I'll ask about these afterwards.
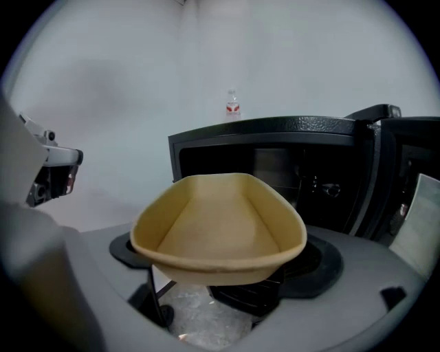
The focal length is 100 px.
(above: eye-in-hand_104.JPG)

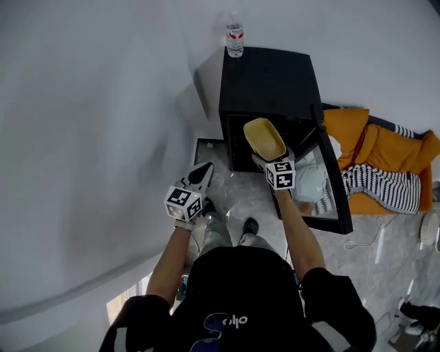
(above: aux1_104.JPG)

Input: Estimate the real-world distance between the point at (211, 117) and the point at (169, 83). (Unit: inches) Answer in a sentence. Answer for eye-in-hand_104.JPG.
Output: The distance is about 14.5 inches.
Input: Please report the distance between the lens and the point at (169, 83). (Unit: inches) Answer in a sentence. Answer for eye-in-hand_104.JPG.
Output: The camera is 19.2 inches from the point at (169, 83).
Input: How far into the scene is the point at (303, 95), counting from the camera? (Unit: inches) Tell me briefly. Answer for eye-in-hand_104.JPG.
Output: Close to 11.6 inches.
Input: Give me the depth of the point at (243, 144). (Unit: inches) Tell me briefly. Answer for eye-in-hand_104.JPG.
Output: Looks like 5.7 inches.
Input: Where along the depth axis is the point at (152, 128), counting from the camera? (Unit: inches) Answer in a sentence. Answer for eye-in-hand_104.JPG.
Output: It's roughly 18.4 inches from the lens.
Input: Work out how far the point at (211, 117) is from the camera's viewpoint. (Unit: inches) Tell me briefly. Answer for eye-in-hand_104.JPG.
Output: Looks like 21.3 inches.
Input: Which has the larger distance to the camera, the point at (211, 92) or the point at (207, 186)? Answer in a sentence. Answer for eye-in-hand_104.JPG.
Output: The point at (211, 92) is the farther one.
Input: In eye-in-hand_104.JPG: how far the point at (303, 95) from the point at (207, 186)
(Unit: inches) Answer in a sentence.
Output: They're about 20.1 inches apart.
